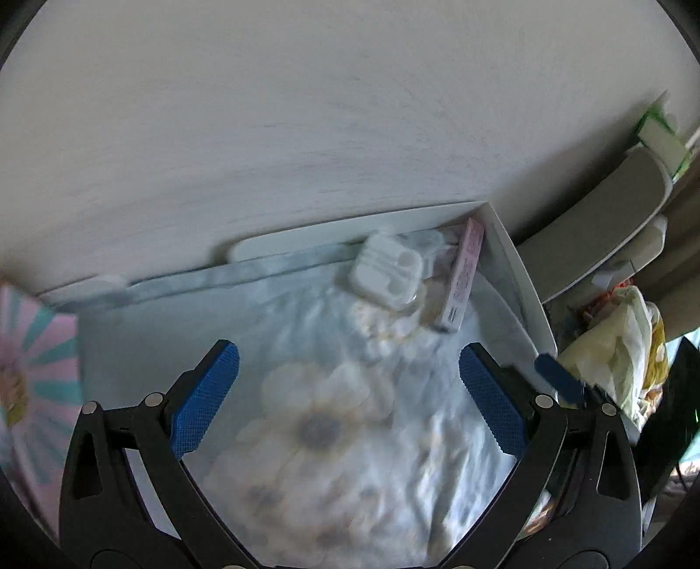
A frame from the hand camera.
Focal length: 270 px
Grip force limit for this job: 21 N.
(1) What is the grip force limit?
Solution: 21 N
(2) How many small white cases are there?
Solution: One
(3) Estimate the camera's range to the surface at column 264, row 367. Roughly is fine. Write numbers in words.
Solution: twenty centimetres
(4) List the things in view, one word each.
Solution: cloth, case, box, bag, gripper
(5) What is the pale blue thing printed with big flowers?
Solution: A floral cloth
